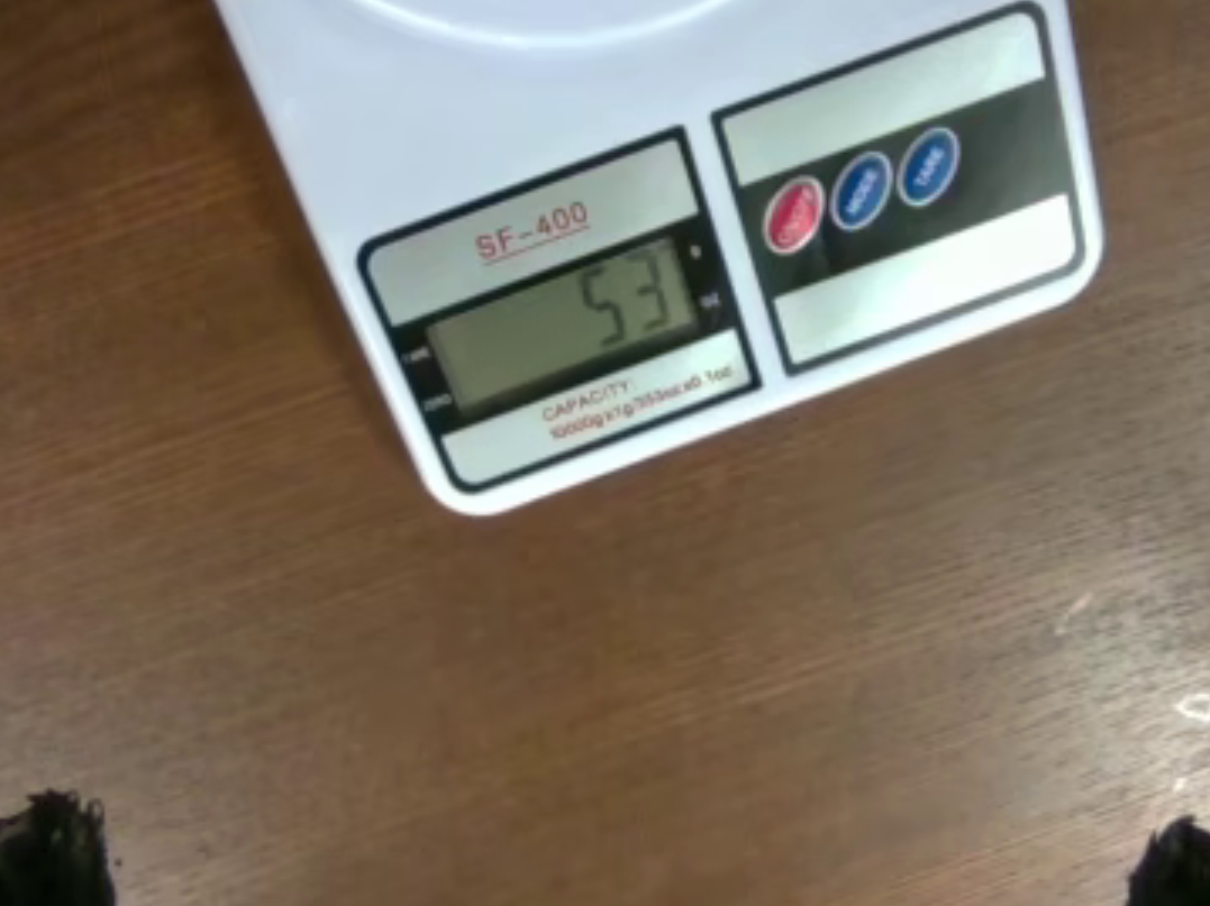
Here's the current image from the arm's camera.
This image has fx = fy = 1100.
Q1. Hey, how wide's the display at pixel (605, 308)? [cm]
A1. 1.8 centimetres

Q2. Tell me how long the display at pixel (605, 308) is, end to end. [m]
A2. 0.051 metres

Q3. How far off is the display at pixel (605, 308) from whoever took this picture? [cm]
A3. 22.1 centimetres

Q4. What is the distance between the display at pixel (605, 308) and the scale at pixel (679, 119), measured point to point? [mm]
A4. 39 millimetres

